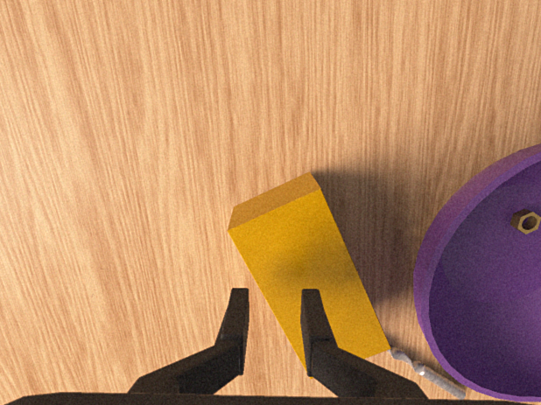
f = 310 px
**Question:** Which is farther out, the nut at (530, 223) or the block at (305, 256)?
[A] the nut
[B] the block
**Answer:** A

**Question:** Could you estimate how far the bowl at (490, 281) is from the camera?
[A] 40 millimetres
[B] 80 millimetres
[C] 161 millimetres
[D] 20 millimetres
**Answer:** C

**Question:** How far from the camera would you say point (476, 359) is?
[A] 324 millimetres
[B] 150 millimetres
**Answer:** B

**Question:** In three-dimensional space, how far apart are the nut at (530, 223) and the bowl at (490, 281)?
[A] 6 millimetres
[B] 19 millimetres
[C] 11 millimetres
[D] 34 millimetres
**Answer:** D

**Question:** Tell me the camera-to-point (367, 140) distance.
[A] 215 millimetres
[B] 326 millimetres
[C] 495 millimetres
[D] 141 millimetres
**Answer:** D

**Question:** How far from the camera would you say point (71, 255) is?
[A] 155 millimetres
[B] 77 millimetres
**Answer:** A

